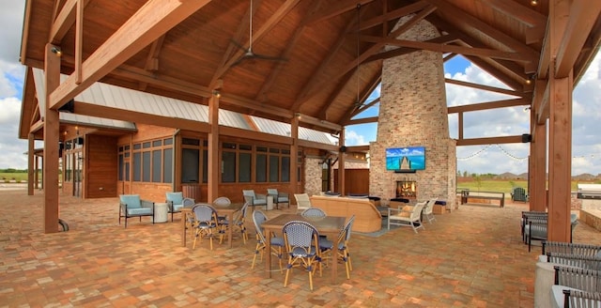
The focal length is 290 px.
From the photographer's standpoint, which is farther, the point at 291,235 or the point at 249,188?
the point at 249,188

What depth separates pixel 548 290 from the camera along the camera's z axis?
2.87 metres

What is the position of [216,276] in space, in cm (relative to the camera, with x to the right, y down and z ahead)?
(-124, 181, 426)

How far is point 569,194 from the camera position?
13.8ft

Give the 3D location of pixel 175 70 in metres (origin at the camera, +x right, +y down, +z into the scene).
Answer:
(-4.02, -2.66, 9.23)

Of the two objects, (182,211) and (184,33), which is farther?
(184,33)

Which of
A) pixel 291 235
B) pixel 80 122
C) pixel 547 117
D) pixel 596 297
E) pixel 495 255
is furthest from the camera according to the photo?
pixel 80 122

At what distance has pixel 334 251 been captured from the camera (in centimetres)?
410

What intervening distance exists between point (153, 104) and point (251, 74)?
374cm

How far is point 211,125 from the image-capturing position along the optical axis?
9898 millimetres

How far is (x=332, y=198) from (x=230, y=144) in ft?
21.0

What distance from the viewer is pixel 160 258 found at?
16.6 ft

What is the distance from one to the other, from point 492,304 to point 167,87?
958 centimetres

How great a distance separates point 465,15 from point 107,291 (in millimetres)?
11130

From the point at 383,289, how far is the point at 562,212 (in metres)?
2.99

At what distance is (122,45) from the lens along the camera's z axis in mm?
3877

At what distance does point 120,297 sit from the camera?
354 cm

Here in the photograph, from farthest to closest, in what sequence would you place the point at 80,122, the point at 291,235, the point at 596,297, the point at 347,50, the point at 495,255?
the point at 347,50, the point at 80,122, the point at 495,255, the point at 291,235, the point at 596,297

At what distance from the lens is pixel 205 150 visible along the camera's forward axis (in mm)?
12094

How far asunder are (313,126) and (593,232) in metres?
13.0

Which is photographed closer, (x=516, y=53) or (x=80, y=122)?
(x=516, y=53)

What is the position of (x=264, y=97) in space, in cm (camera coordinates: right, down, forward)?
(-152, -239, 1214)

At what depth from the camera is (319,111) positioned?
15883mm
